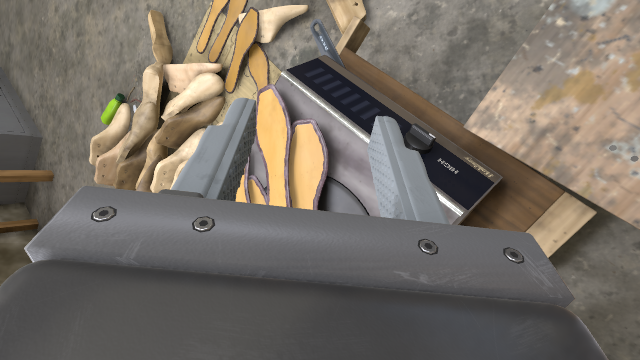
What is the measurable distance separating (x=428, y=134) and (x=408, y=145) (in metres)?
0.028

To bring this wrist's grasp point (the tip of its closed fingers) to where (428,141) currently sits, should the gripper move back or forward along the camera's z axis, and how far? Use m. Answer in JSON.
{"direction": "forward", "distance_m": 0.256}

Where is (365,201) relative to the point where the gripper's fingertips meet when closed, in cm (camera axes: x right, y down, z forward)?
(6.3, 5.5, 27.0)

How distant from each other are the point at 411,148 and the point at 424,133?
0.025 m

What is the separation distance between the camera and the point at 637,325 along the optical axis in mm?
512

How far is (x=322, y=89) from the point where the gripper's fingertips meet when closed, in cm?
34.2

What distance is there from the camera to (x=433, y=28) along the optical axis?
66.2 centimetres

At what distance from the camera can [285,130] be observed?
0.468 meters

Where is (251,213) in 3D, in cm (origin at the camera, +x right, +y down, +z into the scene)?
(-1.6, 0.8, 7.5)

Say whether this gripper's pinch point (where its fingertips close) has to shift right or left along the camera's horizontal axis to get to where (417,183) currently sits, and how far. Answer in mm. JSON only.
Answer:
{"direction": "right", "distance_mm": 37}

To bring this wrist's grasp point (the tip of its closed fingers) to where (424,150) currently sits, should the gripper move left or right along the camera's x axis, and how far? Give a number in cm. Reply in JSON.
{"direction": "right", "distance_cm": 13.8}

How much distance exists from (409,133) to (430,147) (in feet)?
0.108

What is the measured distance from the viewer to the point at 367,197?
0.430m

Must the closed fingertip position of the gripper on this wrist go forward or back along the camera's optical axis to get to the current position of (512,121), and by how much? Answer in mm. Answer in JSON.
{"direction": "forward", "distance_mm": 217}

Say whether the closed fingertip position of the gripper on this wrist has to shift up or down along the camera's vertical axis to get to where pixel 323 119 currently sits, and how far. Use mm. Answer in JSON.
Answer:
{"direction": "up", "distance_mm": 59}

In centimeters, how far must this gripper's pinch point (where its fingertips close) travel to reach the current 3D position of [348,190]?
28.6

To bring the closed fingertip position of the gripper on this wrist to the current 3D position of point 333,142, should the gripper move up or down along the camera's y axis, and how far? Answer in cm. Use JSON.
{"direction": "up", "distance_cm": 2.5}

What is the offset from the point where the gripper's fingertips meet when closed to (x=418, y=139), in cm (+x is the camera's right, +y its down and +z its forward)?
(13.2, -2.6, 26.7)

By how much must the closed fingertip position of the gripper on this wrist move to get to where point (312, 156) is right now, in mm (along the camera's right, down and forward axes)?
(-8, -6, 293)

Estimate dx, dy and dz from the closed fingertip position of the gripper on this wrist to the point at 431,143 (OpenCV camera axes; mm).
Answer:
(145, -20, 255)
